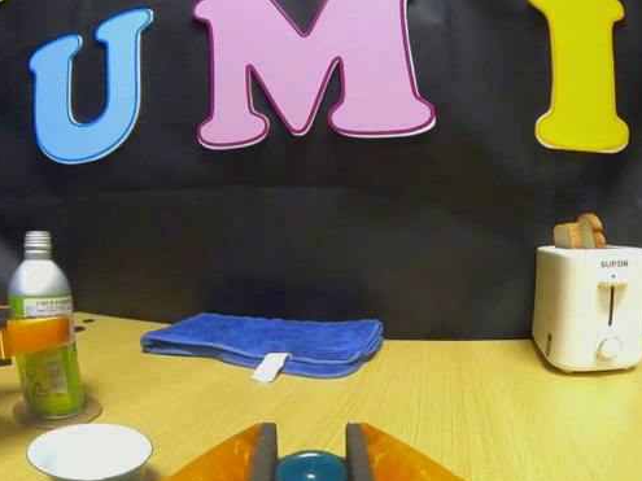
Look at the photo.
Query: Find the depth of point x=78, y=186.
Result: approx. 74.5 centimetres
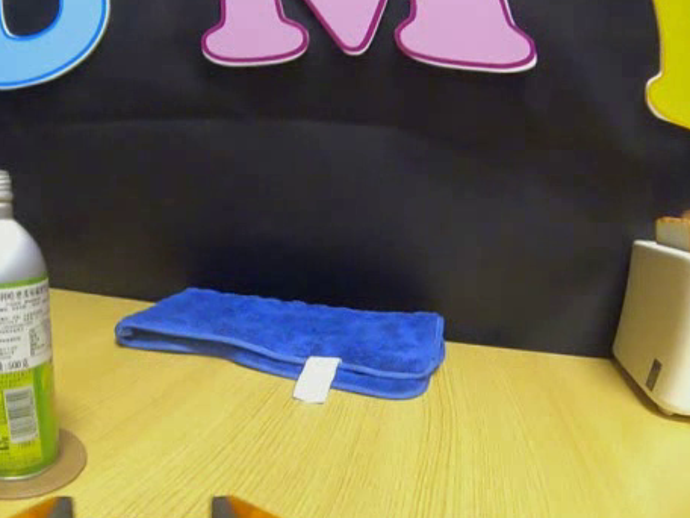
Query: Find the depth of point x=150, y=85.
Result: approx. 54.4 centimetres
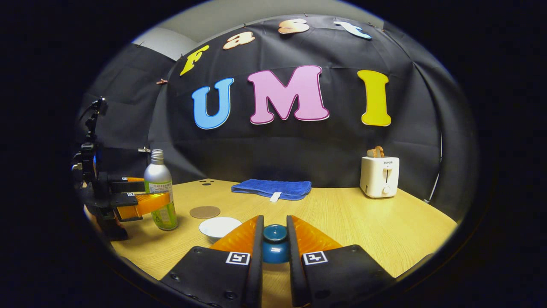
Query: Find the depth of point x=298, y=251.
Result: approx. 6.9 centimetres
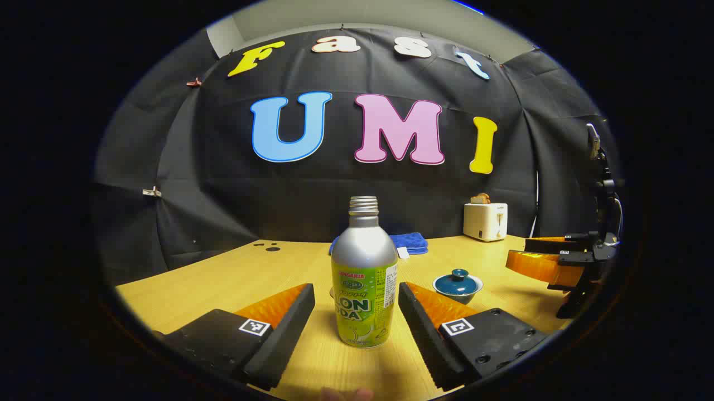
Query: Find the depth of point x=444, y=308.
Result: approx. 8.7 centimetres
